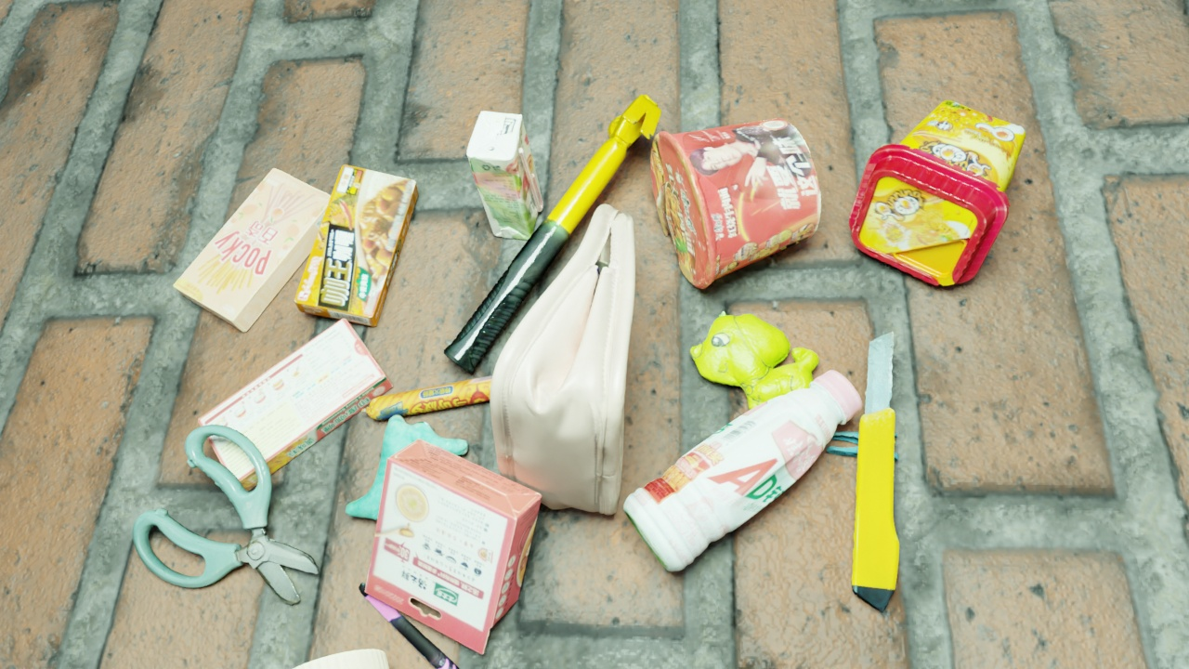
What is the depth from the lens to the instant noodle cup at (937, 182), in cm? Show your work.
Opposite edges: (968, 107), (907, 273)
Physical span across the line of sight ≈ 15.0 cm
Span in pixels = √((968 − 907)² + (273 − 107)²) = 177 px
Focal length ≈ 850 px
Depth = focal length × physical span / span in pixels = 850 × 15.0 / 177 = 72.0 cm
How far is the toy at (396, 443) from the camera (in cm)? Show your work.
Opposite edges: (422, 421), (374, 520)
Physical span across the line of sight ≈ 9.2 cm
Span in pixels = √((422 − 374)² + (520 − 421)²) = 110 px
Depth = focal length × physical span / span in pixels = 850 × 9.2 / 110 = 71.1 cm
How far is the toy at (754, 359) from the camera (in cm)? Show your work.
Opposite edges: (711, 324), (807, 386)
Physical span across the line of sight ≈ 9.6 cm
Span in pixels = √((807 − 711)² + (386 − 324)²) = 114 px
Depth = focal length × physical span / span in pixels = 850 × 9.6 / 114 = 71.6 cm
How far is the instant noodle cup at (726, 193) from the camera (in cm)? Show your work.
Opposite edges: (655, 202), (820, 202)
Physical span across the line of sight ≈ 14.2 cm
Span in pixels = 820 − 655 = 165 px
Depth = focal length × physical span / span in pixels = 850 × 14.2 / 165 = 73.2 cm
